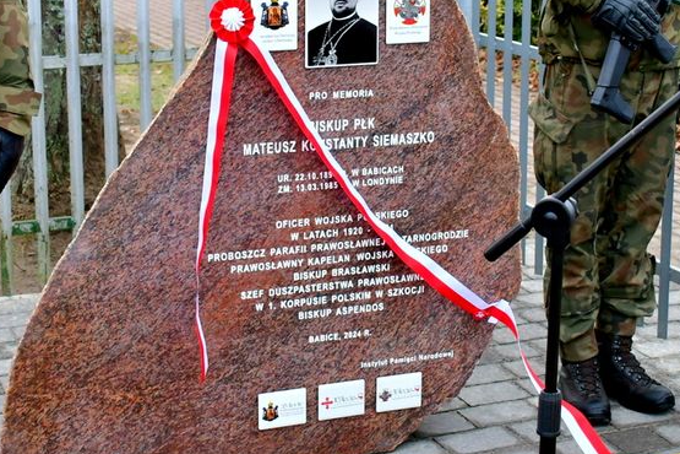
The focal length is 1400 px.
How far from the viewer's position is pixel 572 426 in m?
3.49

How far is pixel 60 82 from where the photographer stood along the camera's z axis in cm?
711

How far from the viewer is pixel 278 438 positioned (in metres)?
4.35

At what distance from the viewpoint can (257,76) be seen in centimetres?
409

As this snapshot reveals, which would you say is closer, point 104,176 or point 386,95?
point 386,95

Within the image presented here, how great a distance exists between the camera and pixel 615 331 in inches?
190

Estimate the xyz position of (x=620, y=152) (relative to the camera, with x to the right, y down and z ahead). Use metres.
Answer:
(0.50, -0.13, 2.48)

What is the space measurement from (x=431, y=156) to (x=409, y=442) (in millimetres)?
940

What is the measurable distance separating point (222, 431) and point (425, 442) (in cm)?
70

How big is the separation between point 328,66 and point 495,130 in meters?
0.60

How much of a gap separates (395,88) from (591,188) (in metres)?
0.75

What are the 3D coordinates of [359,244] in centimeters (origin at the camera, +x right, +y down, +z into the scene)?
(6, 5, 432)

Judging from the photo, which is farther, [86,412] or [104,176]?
[104,176]

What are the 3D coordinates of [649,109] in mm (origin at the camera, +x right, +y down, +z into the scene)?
(1015, -383, 4582)

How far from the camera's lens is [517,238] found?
270cm

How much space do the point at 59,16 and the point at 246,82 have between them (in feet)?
11.4

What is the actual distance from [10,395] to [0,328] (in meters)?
1.75

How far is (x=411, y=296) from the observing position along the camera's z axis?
4417 millimetres

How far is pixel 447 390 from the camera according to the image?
454 cm

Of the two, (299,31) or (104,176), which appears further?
(104,176)

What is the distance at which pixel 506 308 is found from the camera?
14.7 ft
